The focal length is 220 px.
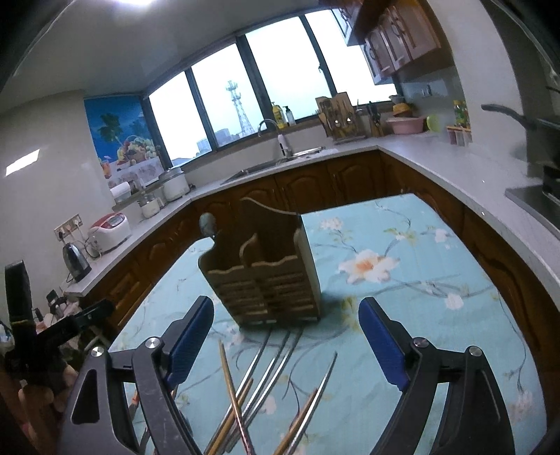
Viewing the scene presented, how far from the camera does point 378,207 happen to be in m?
0.54

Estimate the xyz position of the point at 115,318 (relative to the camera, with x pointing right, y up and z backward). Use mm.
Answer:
(-869, -404, -803)

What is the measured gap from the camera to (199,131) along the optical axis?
198.1cm

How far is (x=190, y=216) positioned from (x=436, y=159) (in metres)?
1.61

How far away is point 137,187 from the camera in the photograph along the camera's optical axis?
5.360ft

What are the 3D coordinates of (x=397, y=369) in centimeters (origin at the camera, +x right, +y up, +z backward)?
(4.3, -4.9, -6.2)

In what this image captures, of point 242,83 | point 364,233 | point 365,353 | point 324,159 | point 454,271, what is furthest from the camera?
point 242,83

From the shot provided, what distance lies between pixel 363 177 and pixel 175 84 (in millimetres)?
2209

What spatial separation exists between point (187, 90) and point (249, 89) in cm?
72.0

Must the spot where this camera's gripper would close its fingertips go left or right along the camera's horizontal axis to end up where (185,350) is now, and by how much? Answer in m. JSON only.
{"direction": "left", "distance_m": 0.041}

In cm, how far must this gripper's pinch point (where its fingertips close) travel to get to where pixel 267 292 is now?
16.8

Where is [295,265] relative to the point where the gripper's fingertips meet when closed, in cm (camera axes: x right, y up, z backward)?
(1.3, 0.6, -13.3)

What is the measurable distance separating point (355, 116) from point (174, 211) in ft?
5.05

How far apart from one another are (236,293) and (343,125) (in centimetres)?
159.4

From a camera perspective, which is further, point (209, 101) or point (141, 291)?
point (209, 101)

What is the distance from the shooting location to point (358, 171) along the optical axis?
1.28m

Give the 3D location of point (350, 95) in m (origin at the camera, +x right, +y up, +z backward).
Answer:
(0.613, 1.326, -1.591)

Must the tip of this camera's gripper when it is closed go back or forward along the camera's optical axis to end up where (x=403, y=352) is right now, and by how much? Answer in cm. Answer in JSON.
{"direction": "back", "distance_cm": 6.5}

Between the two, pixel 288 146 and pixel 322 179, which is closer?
pixel 322 179

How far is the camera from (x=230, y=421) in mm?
188

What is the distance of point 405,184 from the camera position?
2.849 ft

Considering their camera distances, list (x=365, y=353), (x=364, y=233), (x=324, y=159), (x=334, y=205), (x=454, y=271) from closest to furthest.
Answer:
(x=365, y=353), (x=454, y=271), (x=364, y=233), (x=324, y=159), (x=334, y=205)

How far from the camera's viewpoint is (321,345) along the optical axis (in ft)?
0.86

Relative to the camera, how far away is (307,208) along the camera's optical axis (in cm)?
146.6

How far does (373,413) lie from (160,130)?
283.7cm

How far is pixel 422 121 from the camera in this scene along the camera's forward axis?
1222 millimetres

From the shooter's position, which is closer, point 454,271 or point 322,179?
point 454,271
